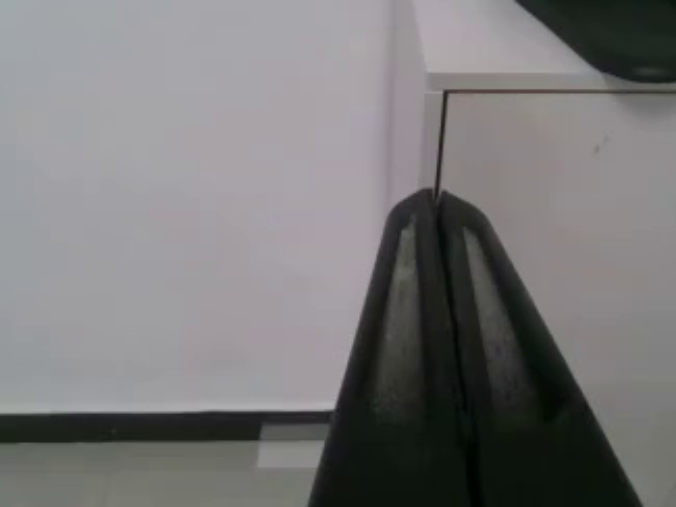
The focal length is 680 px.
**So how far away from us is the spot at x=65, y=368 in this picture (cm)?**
Approximately 81.6 centimetres.

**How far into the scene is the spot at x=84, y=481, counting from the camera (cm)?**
That's 87.4 centimetres.

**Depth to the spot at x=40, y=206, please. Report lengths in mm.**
That's 653 millimetres.

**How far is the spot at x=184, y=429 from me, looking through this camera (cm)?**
Roughly 88.2 centimetres.

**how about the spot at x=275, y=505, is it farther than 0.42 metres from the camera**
Yes.

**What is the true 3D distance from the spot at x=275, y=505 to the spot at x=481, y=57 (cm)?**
The distance is about 70.3 centimetres.

